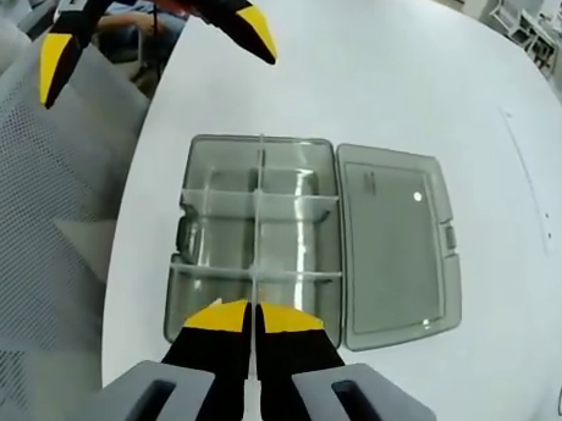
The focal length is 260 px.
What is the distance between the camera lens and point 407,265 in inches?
7.63

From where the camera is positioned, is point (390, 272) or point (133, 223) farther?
point (133, 223)

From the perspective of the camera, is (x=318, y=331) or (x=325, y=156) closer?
(x=318, y=331)

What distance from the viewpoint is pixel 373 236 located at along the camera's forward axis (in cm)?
19.8

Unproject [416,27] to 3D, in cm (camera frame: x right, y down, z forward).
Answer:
(29.8, -36.9, 38.6)

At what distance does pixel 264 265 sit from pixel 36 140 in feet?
0.795

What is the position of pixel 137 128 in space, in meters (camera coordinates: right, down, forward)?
(-0.169, -0.095, 0.260)

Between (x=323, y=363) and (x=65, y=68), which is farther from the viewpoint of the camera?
(x=65, y=68)

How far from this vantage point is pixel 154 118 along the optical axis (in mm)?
254

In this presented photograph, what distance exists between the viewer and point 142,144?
0.241 meters

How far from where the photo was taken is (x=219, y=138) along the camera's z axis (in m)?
0.195

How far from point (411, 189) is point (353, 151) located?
0.216 feet

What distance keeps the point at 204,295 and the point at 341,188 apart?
0.449ft

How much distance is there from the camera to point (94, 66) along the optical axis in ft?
0.609

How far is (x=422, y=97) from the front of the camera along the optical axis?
0.979 ft

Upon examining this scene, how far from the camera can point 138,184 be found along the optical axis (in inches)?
8.84

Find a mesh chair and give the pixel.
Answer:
(22, 256)

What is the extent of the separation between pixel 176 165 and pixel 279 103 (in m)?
0.132
